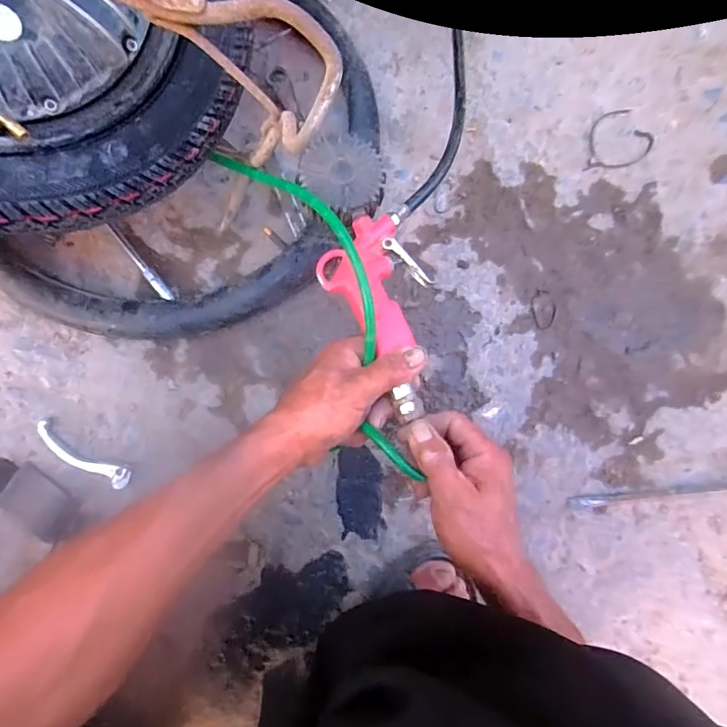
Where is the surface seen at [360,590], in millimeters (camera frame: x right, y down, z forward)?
(-3, 257, 494)

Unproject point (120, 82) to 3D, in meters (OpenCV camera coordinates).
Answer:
(-0.170, -0.196, 0.305)

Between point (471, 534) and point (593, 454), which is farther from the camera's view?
point (593, 454)

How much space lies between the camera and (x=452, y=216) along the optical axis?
491 mm

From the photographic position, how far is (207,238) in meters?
0.48

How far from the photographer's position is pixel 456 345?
493mm

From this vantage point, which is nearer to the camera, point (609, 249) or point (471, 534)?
point (471, 534)

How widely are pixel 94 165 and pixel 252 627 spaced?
0.48 m

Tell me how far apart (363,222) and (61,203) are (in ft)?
0.70

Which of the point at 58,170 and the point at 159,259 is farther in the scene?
the point at 159,259

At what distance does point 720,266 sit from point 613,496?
0.954ft

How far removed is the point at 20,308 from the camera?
1.580ft

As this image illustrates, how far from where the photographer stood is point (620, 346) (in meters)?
0.50

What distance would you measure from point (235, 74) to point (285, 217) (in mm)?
205

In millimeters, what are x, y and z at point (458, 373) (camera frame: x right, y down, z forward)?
(107, 12, 496)

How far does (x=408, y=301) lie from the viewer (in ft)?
1.60

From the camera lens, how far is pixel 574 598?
503 millimetres

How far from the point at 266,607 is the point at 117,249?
43.4 cm

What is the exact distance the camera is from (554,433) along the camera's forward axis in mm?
503

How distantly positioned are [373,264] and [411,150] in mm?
224

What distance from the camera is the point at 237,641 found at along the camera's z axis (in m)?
0.50
